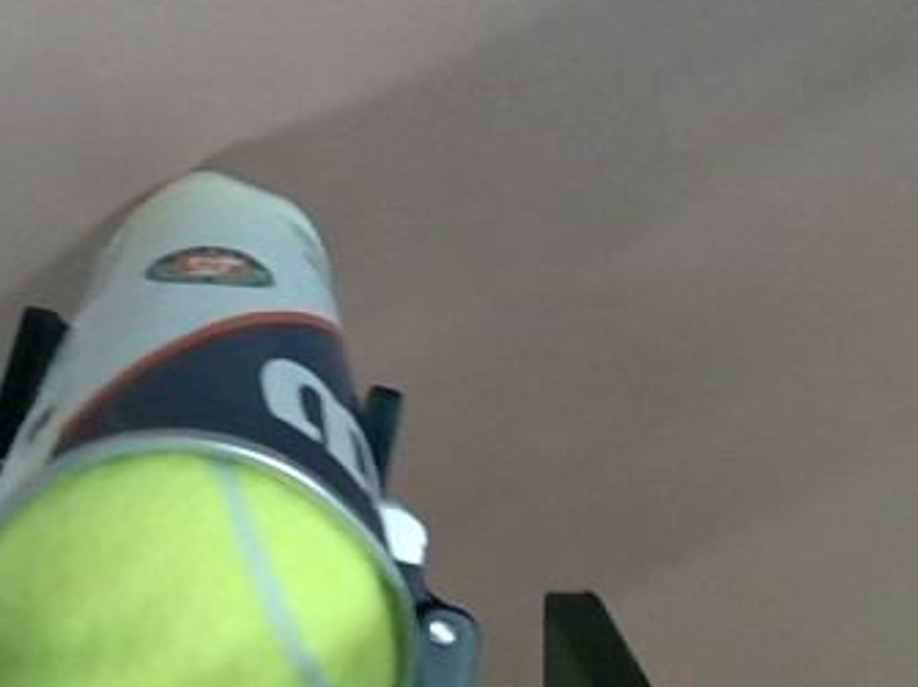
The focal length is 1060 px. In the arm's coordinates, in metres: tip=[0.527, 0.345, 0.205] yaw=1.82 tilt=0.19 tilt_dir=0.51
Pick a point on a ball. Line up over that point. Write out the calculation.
Ball: at (176, 663)
Spot straight below the gripper: (235, 614)
Error right in the picture: about -0.008 m
Error up in the picture: about 0.004 m
Picture right, in the arm's axes = (cos(yaw), sin(yaw)) = (cos(1.82), sin(1.82)) = (-0.247, 0.969)
Picture up, in the arm's axes = (-sin(yaw), cos(yaw)) = (-0.969, -0.247)
Move = error right * picture right + error up * picture up = -0.008 * (-0.247, 0.969) + 0.004 * (-0.969, -0.247) = (-0.002, -0.009) m
Goal = tip + move = (0.527, 0.345) + (-0.002, -0.009) = (0.525, 0.336) m
Length of the move = sqrt((-0.002)^2 + (-0.009)^2) = 0.009 m
Lined up to begin with (within 0.02 m)? 0.009 < 0.02, so yes
